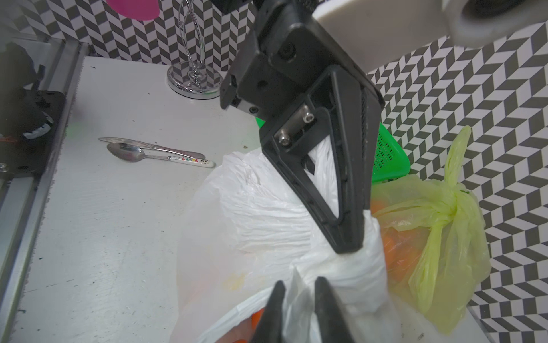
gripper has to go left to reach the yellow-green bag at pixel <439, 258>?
No.
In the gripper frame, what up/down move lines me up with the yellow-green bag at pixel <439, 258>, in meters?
Down 0.13 meters.
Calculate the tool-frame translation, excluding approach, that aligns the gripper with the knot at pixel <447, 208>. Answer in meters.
Right 0.25 meters, down 0.08 meters.
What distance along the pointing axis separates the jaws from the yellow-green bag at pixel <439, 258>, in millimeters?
Roughly 141 millimeters.
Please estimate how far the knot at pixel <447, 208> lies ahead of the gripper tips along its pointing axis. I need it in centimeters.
Roughly 19 centimeters.
